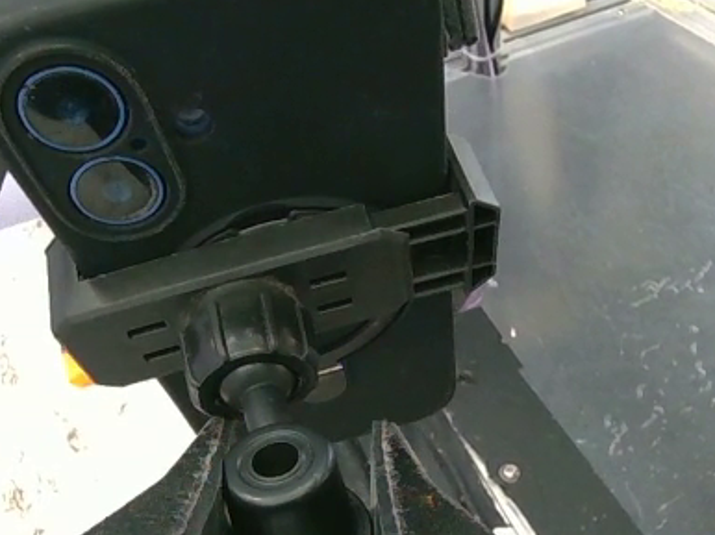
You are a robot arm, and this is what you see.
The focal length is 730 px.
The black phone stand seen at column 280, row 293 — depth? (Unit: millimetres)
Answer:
138 mm
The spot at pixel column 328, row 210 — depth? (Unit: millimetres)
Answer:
139 mm
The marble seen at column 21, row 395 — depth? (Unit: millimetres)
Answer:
540 mm
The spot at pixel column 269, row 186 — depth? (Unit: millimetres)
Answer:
132 mm
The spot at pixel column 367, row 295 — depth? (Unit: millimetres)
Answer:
147 mm
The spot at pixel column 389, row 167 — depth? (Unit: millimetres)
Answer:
135 mm
